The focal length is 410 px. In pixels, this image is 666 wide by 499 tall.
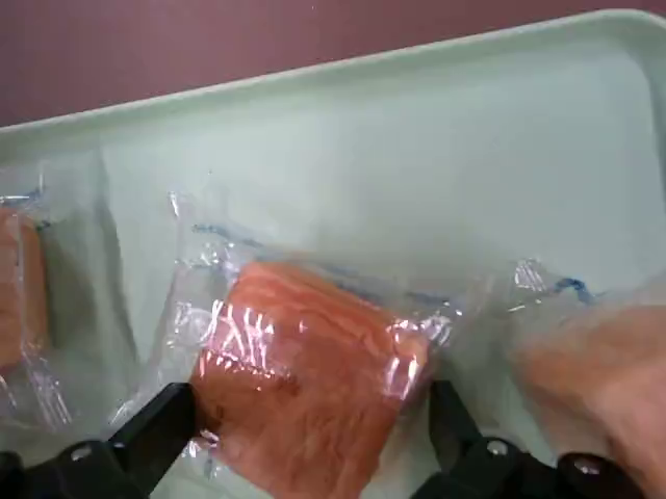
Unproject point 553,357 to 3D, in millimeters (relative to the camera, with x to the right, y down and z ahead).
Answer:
(74, 35, 136)

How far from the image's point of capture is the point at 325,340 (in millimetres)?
133

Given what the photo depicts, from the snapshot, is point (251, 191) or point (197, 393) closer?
point (197, 393)

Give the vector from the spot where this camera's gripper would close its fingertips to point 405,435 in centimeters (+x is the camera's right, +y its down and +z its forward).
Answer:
(3.8, 2.5, 1.3)

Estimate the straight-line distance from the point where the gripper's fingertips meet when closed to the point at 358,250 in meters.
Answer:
0.059

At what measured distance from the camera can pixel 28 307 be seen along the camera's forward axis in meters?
0.174

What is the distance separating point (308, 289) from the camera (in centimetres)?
14.0

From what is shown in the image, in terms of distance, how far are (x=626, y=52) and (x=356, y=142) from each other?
0.111m

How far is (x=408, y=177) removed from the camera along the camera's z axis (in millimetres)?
171

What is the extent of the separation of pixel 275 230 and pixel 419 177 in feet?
0.219

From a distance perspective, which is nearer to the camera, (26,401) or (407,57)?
(407,57)

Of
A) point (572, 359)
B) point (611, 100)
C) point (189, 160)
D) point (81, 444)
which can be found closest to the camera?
point (81, 444)

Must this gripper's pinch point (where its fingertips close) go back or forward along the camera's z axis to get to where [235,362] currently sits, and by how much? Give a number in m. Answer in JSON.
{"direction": "back", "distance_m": 0.018}

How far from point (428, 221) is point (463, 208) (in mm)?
15

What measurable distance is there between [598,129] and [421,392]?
0.126 meters

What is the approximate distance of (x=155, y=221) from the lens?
18.9 centimetres

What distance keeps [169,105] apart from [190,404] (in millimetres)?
129

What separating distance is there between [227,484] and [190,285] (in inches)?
3.65

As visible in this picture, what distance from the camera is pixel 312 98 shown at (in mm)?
177

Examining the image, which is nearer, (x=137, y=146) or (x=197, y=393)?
(x=197, y=393)

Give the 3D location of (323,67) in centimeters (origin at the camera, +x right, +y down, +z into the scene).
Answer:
(-0.5, -7.9, 16.9)

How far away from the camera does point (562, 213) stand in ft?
0.527

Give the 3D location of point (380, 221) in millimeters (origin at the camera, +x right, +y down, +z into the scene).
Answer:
(19, -14, 172)

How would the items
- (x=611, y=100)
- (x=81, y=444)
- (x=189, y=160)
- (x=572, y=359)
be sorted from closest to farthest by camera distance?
(x=81, y=444) → (x=572, y=359) → (x=611, y=100) → (x=189, y=160)

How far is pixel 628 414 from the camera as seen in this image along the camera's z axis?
105 millimetres

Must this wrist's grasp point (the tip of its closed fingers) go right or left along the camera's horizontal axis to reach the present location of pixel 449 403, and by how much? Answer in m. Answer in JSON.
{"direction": "right", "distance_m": 0.042}

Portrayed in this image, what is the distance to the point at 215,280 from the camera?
0.603 feet
